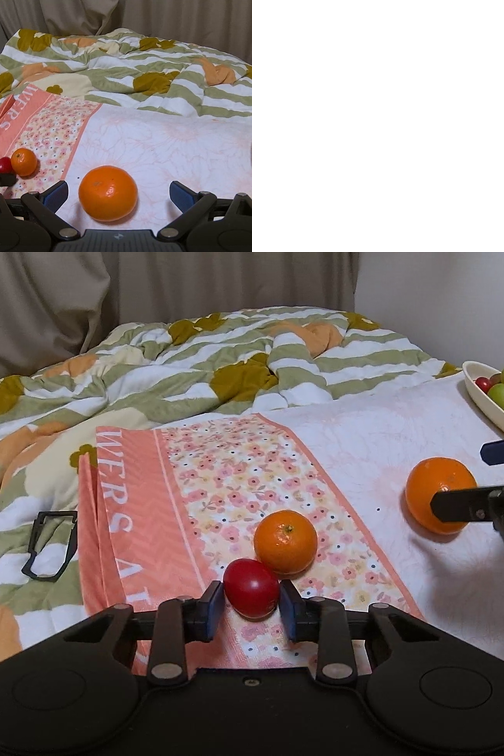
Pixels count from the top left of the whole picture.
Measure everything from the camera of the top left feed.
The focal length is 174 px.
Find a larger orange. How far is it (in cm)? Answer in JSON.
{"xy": [107, 192], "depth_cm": 15.2}
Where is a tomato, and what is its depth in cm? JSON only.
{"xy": [3, 165], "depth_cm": 19.2}
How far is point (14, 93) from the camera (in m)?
0.631
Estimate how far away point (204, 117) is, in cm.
51.7
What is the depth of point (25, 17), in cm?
97.3
